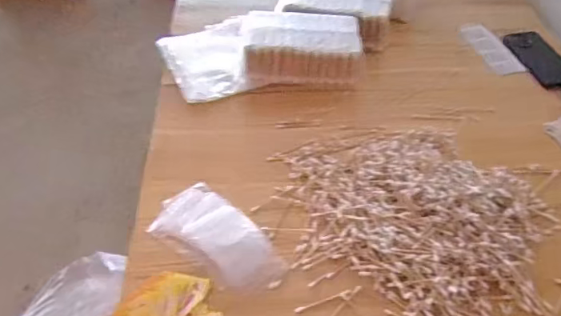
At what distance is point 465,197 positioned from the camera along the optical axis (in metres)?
0.604

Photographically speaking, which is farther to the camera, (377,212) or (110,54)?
(110,54)

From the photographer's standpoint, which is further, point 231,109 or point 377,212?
point 231,109

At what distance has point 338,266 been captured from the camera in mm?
590

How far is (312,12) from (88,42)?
4.628 feet

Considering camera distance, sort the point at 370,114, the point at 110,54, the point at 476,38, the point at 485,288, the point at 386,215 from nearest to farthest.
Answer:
the point at 485,288 < the point at 386,215 < the point at 370,114 < the point at 476,38 < the point at 110,54

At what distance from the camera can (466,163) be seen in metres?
0.674

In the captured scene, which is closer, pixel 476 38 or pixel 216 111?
pixel 216 111

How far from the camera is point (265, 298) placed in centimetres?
56.9

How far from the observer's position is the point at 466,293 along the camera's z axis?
545mm

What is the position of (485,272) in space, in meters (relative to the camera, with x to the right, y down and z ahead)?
(0.237, 0.133, 0.557)

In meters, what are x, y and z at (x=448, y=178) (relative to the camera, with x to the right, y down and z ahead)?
(0.219, 0.027, 0.628)

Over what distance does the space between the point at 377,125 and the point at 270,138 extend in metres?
0.164

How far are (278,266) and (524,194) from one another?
0.338 metres

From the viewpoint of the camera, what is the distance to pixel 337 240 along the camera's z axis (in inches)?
23.66

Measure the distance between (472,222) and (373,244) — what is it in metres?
0.123

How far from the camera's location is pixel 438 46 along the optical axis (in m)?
0.855

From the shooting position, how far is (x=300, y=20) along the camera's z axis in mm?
833

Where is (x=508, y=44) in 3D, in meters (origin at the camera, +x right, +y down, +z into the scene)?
(0.407, -0.203, 0.850)

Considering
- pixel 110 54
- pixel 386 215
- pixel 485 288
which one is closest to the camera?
pixel 485 288

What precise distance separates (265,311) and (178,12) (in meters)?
0.658

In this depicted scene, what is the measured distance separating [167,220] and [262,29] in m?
0.361

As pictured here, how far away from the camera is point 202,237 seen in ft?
2.018
